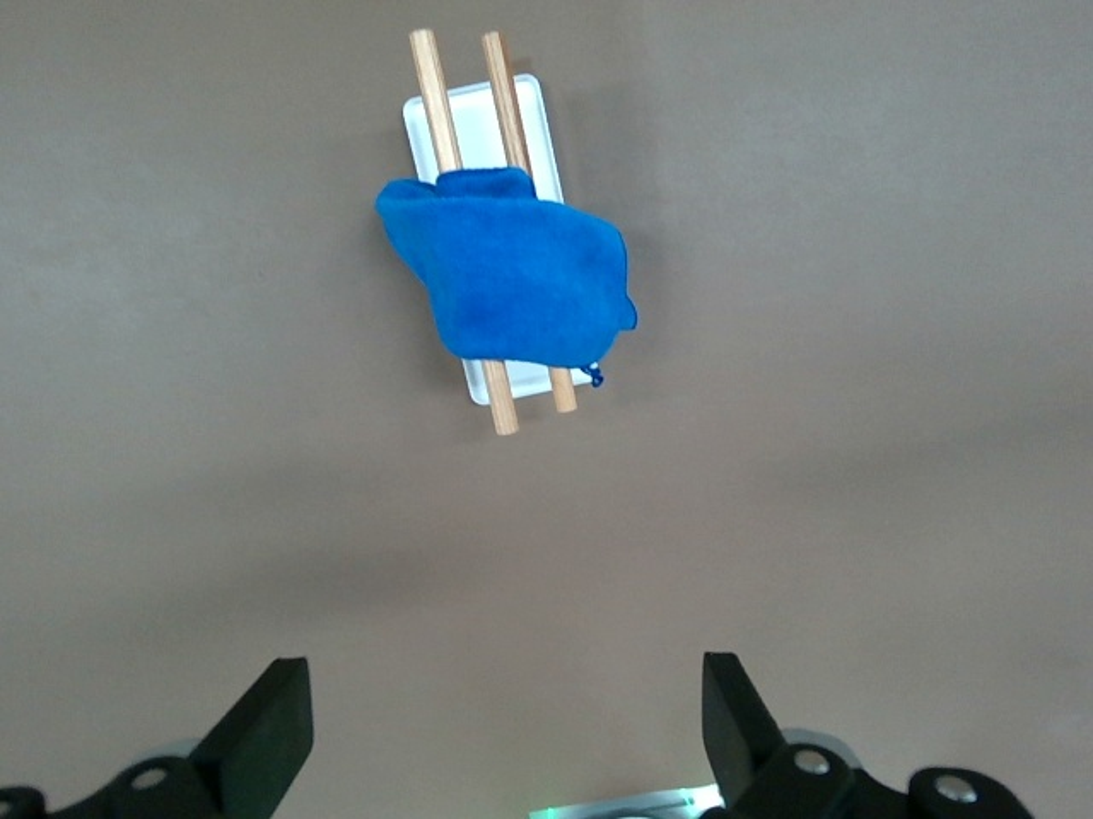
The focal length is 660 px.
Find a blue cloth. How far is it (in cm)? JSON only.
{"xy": [521, 273], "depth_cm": 39.7}
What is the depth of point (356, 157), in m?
0.508
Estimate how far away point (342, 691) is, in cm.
59.2
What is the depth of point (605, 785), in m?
0.621
